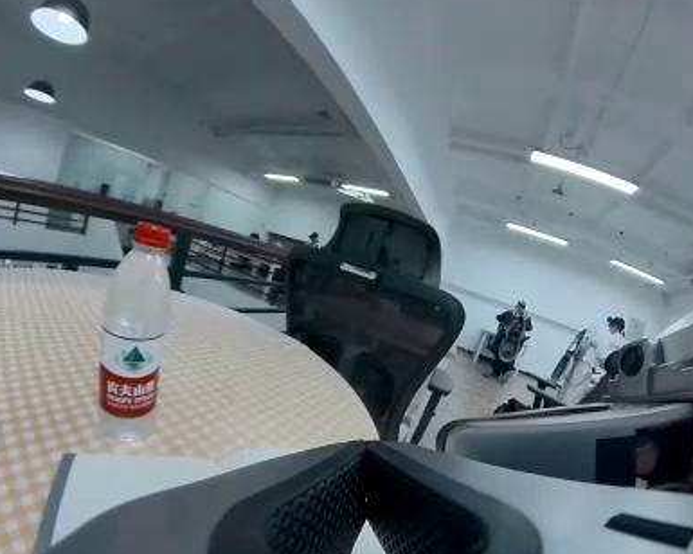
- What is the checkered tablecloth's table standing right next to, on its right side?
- A black mesh office chair
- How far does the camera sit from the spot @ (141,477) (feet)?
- 0.6 feet.
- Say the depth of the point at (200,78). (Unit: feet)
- 10.9 feet.
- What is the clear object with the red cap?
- A plastic water bottle
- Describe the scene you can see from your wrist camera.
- You are looking across a round table with a yellow and white checkered cover, with a bottle standing on it and a black chair beside it. Behind them is a large white indoor space with a railing, ceiling lights and a couple of people in the distance on the right. Dark gripper parts fill the bottom edge of the view.
